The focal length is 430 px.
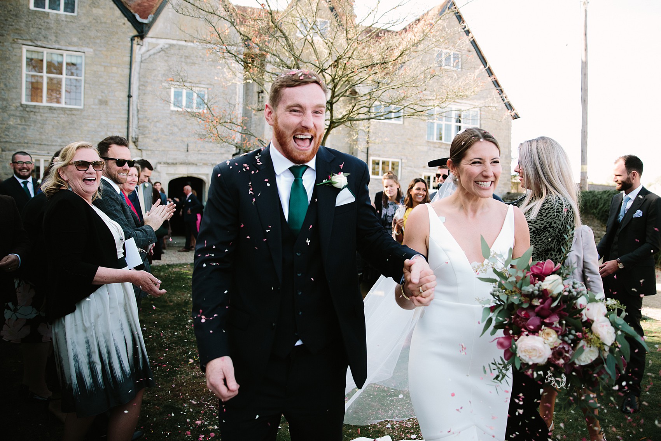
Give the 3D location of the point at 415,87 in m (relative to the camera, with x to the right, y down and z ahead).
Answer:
(1.92, -3.01, 9.78)

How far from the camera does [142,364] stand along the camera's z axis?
319 cm

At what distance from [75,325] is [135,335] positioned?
0.41m

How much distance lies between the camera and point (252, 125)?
813 inches

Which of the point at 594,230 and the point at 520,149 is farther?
the point at 594,230

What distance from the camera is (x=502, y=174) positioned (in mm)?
22219

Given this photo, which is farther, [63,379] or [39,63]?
[39,63]

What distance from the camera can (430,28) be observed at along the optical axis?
9156 mm

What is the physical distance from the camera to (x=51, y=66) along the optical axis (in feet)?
55.3

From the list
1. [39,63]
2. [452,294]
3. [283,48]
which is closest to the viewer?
[452,294]

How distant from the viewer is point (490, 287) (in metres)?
2.64

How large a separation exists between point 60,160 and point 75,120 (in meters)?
16.3

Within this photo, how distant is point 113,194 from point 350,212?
91.0 inches

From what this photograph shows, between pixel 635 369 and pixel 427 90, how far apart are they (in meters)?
7.39

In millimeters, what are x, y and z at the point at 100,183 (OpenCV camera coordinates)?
(-1750, -283, 3285)

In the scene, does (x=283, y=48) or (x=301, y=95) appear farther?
(x=283, y=48)

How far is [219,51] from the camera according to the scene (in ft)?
31.9

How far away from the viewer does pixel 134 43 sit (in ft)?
57.0

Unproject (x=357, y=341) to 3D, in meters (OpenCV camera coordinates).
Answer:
(0.14, 0.62, 2.21)

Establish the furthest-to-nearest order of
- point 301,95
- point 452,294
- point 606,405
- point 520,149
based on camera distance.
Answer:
point 606,405, point 520,149, point 452,294, point 301,95

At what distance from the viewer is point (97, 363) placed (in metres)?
2.96

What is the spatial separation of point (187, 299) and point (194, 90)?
1212 centimetres

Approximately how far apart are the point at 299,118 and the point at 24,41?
19.5m
